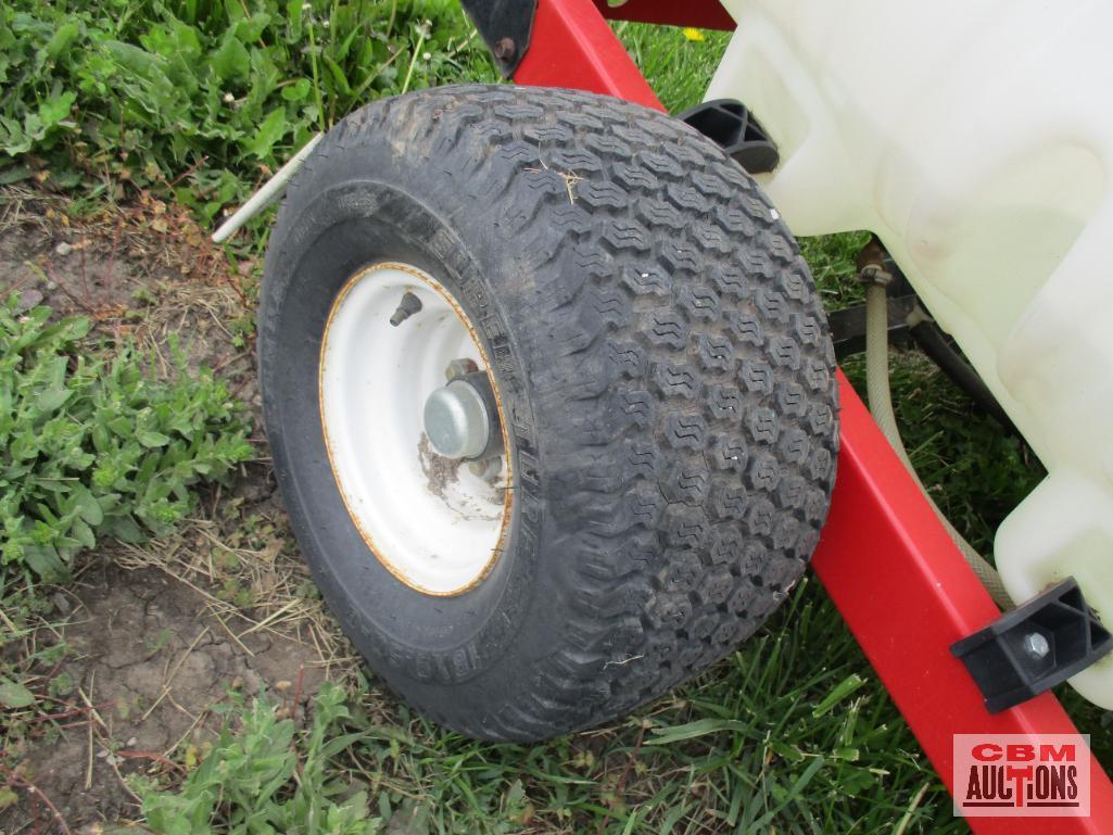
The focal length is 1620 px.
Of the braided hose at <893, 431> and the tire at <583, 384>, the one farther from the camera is the braided hose.
